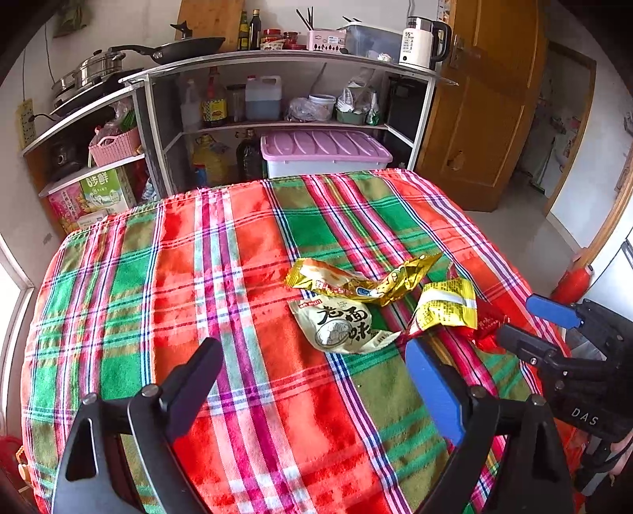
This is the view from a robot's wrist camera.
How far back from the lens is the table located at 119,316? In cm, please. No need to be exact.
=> Approximately 16cm
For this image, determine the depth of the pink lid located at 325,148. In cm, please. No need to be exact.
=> Approximately 88cm
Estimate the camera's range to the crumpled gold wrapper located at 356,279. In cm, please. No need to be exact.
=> Approximately 20cm
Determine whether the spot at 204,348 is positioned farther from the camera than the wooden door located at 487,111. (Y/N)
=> N
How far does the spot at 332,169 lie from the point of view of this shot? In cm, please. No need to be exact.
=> Approximately 88cm
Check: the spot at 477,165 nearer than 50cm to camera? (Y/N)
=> N
